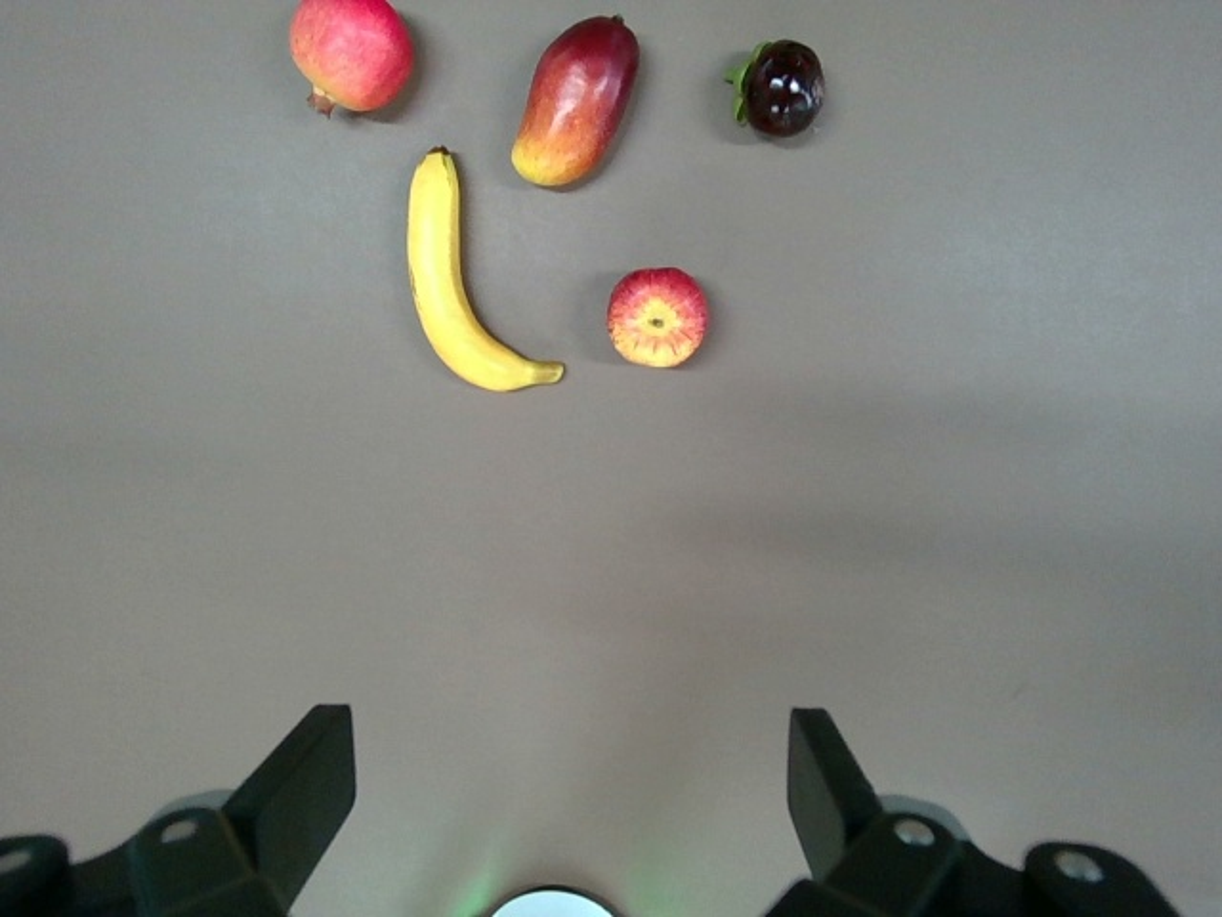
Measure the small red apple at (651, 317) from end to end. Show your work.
Physical span ≈ 7.1 cm
Endpoints: (608, 317), (707, 317)
Span in the image = 707 − 608 = 99 px
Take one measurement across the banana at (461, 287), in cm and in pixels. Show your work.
Physical span ≈ 16.3 cm
Endpoints: (411, 193), (515, 389)
Span in the image = √((515 − 411)² + (389 − 193)²) = 222 px
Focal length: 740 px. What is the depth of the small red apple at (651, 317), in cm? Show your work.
Distance from the camera = focal length × physical span / span in the image = 740 × 7.1 / 99 = 53.1 cm
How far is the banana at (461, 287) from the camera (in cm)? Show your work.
Distance from the camera = focal length × physical span / span in the image = 740 × 16.3 / 222 = 54.3 cm
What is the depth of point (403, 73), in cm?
52.3
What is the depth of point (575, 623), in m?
0.649
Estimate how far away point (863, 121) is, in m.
0.549
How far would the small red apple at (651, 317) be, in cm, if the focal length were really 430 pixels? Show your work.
Distance from the camera = focal length × physical span / span in the image = 430 × 7.1 / 99 = 30.8 cm
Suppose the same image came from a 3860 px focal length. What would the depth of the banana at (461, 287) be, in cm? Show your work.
Distance from the camera = focal length × physical span / span in the image = 3860 × 16.3 / 222 = 283.4 cm
